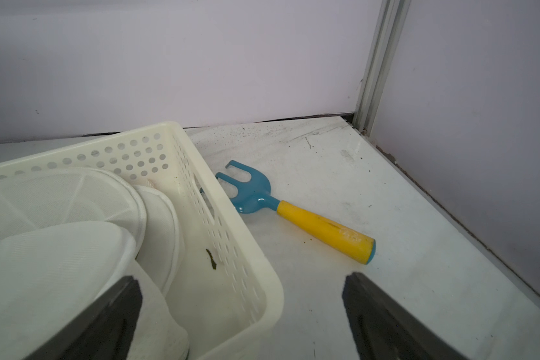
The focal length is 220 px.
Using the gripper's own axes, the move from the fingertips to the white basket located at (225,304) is 1.4 cm to the left, 9.9 cm down and 5.4 cm forward.
